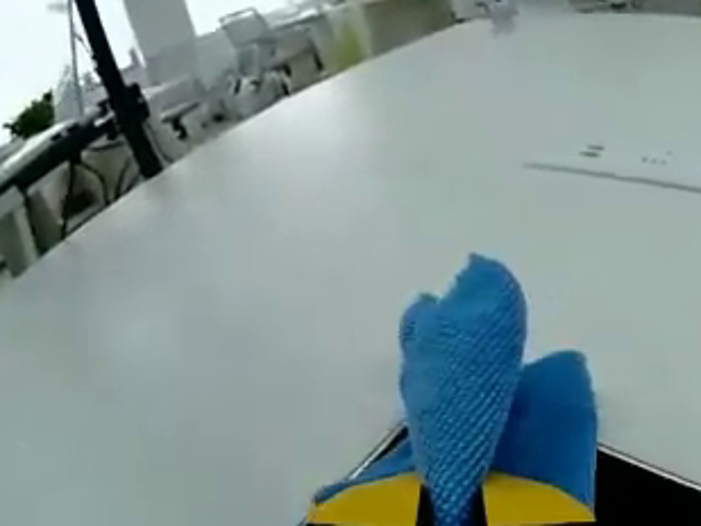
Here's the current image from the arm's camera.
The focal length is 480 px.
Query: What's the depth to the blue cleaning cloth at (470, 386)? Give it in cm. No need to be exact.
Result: 11cm
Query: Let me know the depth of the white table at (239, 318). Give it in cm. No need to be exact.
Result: 25cm
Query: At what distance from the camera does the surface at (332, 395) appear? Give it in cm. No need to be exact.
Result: 18cm
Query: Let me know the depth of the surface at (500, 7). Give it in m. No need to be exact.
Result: 0.69m
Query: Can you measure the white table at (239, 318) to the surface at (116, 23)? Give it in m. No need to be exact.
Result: 4.54m
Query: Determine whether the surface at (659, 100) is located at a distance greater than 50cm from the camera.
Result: no
